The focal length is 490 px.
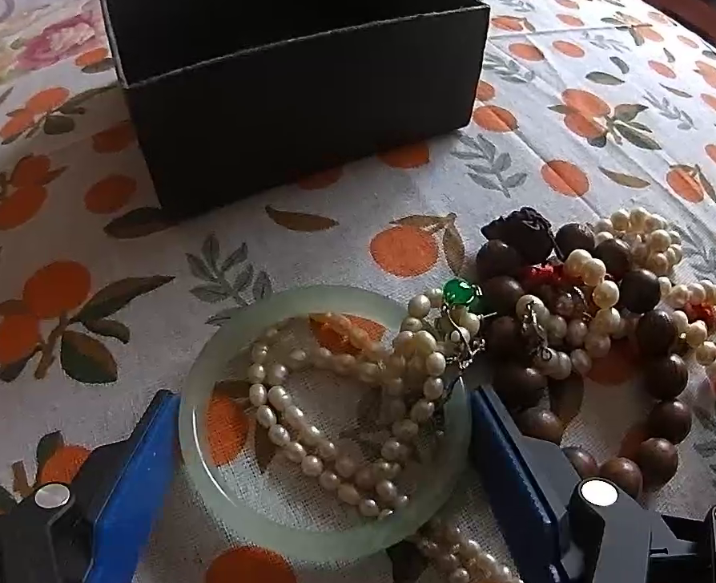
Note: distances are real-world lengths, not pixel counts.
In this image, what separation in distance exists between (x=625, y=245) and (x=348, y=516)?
121 mm

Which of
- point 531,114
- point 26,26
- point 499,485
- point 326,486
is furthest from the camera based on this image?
point 26,26

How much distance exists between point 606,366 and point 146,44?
0.243 m

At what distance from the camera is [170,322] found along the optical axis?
13.9 cm

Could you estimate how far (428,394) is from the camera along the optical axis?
0.371 feet

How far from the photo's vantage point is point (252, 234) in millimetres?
160

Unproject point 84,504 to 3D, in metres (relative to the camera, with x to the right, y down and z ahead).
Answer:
(-0.046, 0.037, 0.069)

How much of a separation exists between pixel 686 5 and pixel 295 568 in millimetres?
1394

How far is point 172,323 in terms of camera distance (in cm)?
14.0

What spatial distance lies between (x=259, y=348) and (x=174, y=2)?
0.596 ft

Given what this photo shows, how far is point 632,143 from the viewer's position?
0.656 ft

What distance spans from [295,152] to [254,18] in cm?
11.9

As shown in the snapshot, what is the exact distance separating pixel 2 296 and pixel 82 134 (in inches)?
3.57

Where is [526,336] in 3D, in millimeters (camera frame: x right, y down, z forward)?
(45, 12, 125)

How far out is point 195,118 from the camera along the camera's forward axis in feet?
0.432

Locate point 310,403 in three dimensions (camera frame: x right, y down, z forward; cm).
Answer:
(-1.2, 2.9, 12.7)

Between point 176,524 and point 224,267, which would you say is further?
point 224,267

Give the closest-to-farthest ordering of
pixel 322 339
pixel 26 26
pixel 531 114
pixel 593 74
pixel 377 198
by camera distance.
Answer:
1. pixel 322 339
2. pixel 377 198
3. pixel 531 114
4. pixel 593 74
5. pixel 26 26

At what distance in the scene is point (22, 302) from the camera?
0.460 feet

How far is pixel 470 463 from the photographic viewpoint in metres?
0.117

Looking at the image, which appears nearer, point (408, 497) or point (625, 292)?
point (408, 497)

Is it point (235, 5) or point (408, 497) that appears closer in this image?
point (408, 497)

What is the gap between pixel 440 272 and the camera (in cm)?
15.3
